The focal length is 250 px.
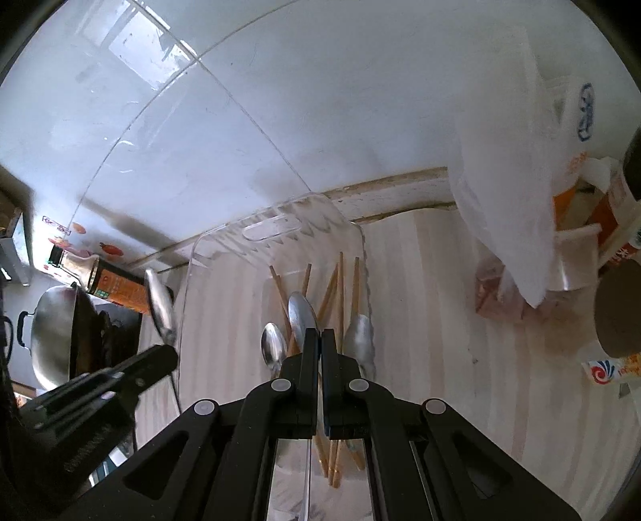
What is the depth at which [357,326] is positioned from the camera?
213mm

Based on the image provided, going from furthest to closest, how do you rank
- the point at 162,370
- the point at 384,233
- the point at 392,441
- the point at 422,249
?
the point at 384,233 > the point at 422,249 > the point at 162,370 > the point at 392,441

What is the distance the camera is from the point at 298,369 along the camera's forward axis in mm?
92

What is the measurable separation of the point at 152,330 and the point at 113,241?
7.43 inches

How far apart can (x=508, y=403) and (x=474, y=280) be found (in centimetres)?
12.2

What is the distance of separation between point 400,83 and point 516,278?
16.0 cm

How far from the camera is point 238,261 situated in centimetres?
34.2

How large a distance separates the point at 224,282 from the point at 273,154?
205 mm

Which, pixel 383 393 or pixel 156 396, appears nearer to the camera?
pixel 383 393

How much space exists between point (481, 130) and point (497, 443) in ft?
0.810

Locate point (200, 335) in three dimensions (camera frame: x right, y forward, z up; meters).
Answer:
(-0.177, 0.328, -0.093)

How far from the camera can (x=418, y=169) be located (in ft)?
0.699

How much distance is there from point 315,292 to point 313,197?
10.2 centimetres

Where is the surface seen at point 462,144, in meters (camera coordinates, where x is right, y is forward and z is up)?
(0.088, 0.119, 0.079)

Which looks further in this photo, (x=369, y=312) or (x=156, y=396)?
(x=156, y=396)

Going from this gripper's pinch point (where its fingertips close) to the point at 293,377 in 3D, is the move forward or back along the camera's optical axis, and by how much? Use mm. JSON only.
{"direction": "back", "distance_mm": 42}

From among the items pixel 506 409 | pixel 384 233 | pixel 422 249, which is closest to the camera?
pixel 506 409

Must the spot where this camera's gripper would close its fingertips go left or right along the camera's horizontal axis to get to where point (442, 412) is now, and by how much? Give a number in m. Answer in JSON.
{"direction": "right", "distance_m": 0.037}

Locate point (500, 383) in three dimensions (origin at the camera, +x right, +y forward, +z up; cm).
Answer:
(16.0, 15.8, -9.8)

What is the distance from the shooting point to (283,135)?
0.183m

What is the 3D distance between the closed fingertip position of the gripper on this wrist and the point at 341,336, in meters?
0.114

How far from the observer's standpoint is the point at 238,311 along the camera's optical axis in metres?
0.310

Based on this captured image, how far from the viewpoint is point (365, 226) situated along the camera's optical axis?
0.878ft

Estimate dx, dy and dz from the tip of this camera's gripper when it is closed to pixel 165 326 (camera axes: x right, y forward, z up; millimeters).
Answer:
(-101, 6, 2)

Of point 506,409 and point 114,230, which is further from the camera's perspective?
point 114,230

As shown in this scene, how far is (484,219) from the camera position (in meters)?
0.137

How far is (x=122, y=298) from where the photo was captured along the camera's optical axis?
298 mm
